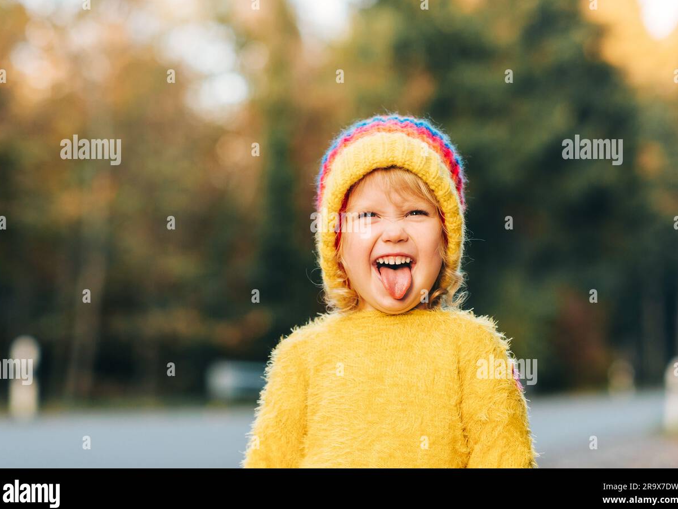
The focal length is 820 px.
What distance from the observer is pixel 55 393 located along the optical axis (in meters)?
18.0

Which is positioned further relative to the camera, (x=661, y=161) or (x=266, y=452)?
(x=661, y=161)

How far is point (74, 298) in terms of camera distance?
1783 cm

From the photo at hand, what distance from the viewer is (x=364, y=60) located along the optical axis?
17.3m

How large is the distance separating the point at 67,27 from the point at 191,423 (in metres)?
8.46

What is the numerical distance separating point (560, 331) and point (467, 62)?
7.38 meters

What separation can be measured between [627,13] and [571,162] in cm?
711

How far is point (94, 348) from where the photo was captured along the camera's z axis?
1830 cm

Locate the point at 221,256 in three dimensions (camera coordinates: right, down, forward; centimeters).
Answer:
(-267, 4, 1874)

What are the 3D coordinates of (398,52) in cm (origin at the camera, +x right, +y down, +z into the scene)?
(128, -430, 1755)

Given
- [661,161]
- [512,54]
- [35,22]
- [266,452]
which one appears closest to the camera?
[266,452]

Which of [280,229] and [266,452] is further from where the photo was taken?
[280,229]

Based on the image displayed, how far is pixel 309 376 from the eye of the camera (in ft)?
7.93

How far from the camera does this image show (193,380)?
18.9 meters

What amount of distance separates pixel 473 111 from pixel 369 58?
271 centimetres

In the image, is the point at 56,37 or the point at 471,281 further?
the point at 471,281

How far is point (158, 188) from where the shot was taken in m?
17.9

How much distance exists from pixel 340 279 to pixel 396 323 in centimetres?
22

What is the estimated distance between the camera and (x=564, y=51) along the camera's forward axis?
65.1 feet

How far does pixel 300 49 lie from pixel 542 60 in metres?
5.87

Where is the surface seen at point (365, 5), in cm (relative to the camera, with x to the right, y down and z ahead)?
(61, -568, 1881)

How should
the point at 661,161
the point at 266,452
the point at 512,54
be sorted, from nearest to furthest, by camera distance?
the point at 266,452 → the point at 512,54 → the point at 661,161

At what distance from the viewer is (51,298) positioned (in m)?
18.1
